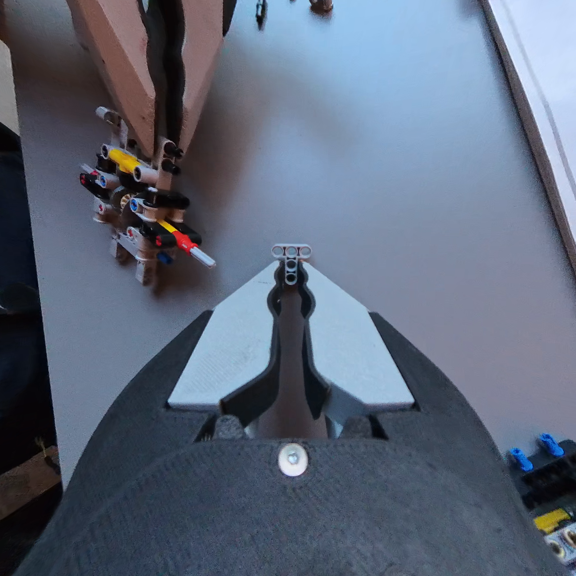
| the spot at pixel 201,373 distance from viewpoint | 72 mm |
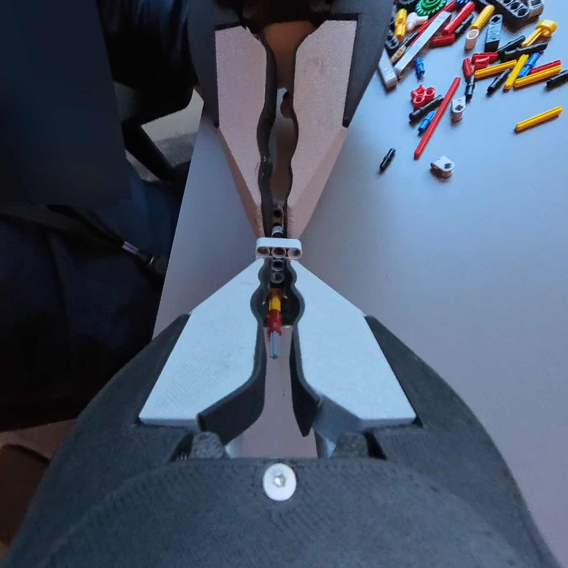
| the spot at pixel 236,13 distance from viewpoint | 130 mm |
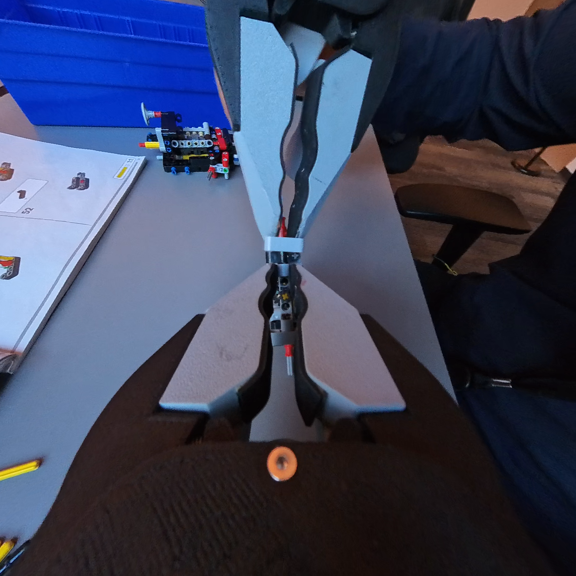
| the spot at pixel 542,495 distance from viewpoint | 221 mm |
